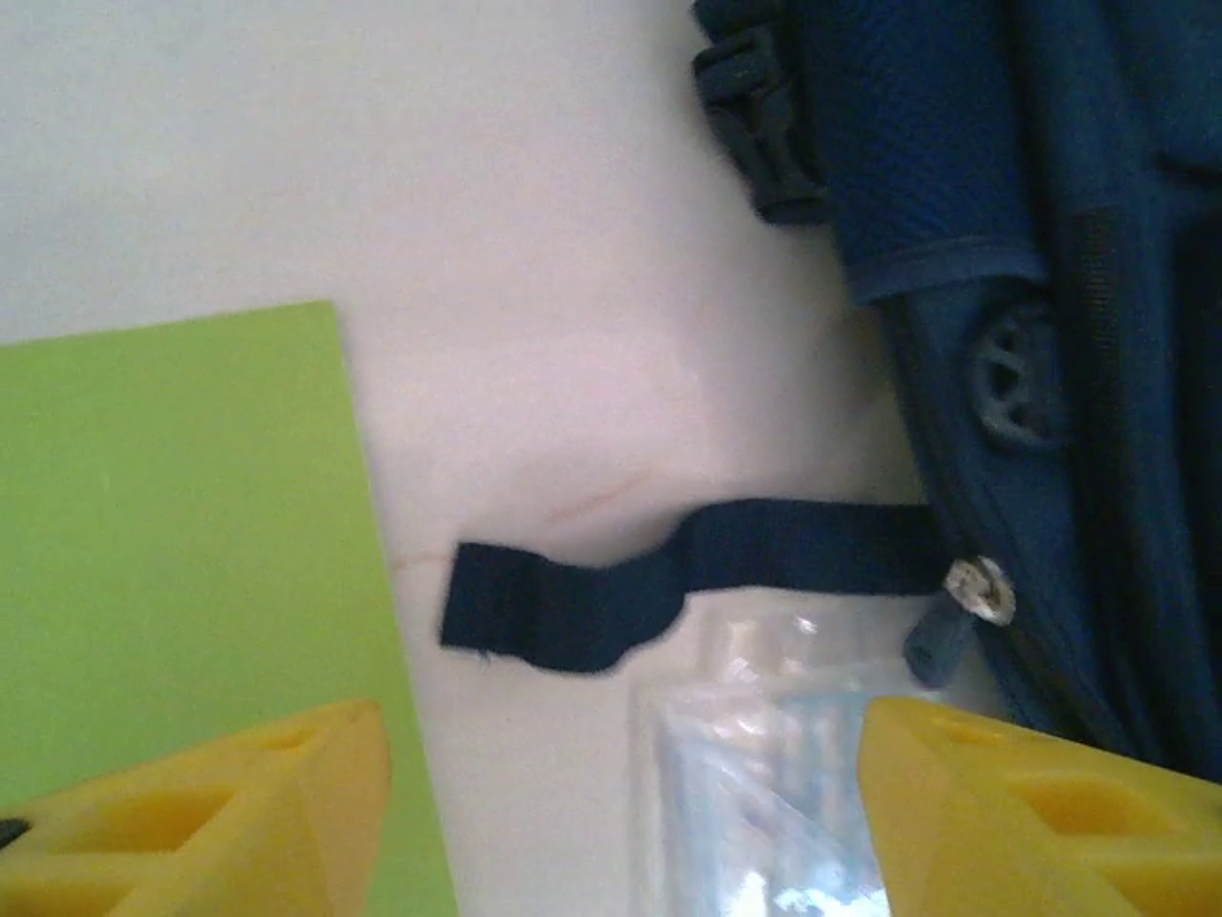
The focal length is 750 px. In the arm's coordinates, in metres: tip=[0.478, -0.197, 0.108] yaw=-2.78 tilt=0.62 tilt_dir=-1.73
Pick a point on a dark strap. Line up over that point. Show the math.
Dark strap: at (537, 610)
Spot straight below the gripper: (507, 641)
Error right in the picture ≈ 0.006 m
Error up in the picture ≈ 0.007 m
Picture right, in the arm's axes = (cos(yaw), sin(yaw)) = (cos(-2.78), sin(-2.78)) = (-0.935, -0.354)
Picture up, in the arm's axes = (-sin(yaw), cos(yaw)) = (0.354, -0.935)
Move = error right × picture right + error up × picture up = 0.006 × (-0.935, -0.354) + 0.007 × (0.354, -0.935) = (-0.003, -0.009) m
New position = tip + move = (0.478, -0.197) + (-0.003, -0.009) = (0.475, -0.206) m
Distance to move = √((-0.003)² + (-0.009)²) = 0.009 m
Lined up before moving (within 0.02 m)? 0.009 < 0.02, so yes
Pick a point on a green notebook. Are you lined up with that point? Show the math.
Green notebook: at (197, 587)
Spot straight below the gripper: (507, 641)
Error right in the picture ≈ -0.064 m
Error up in the picture ≈ 0.015 m
Picture right, in the arm's axes = (cos(yaw), sin(yaw)) = (cos(-2.78), sin(-2.78)) = (-0.935, -0.354)
Picture up, in the arm's axes = (-sin(yaw), cos(yaw)) = (0.354, -0.935)
Move = error right × picture right + error up × picture up = -0.064 × (-0.935, -0.354) + 0.015 × (0.354, -0.935) = (0.065, 0.009) m
New position = tip + move = (0.478, -0.197) + (0.065, 0.009) = (0.543, -0.188) m
Distance to move = √(0.065² + 0.009²) = 0.066 m
Lined up (within 0.02 m)? 0.066 ≥ 0.02, so no
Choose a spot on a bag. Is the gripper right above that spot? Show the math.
Bag: at (1007, 161)
Spot straight below the gripper: (507, 641)
Error right in the picture ≈ 0.094 m
Error up in the picture ≈ 0.099 m
Picture right, in the arm's axes = (cos(yaw), sin(yaw)) = (cos(-2.78), sin(-2.78)) = (-0.935, -0.354)
Picture up, in the arm's axes = (-sin(yaw), cos(yaw)) = (0.354, -0.935)
Move = error right × picture right + error up × picture up = 0.094 × (-0.935, -0.354) + 0.099 × (0.354, -0.935) = (-0.053, -0.126) m
New position = tip + move = (0.478, -0.197) + (-0.053, -0.126) = (0.425, -0.323) m
Distance to move = √((-0.053)² + (-0.126)²) = 0.137 m
Lined up (within 0.02 m)? 0.137 ≥ 0.02, so no
